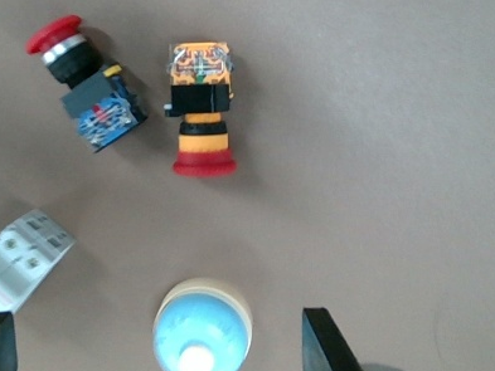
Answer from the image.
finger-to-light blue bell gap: 14 cm
